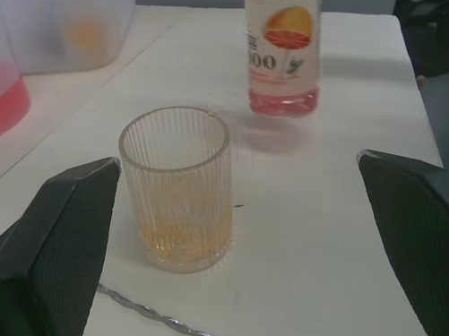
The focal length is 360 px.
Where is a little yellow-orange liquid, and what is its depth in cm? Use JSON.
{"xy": [185, 236], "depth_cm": 21.8}
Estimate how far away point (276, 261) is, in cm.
24.6
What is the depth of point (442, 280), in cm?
6.7
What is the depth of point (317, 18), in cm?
28.8
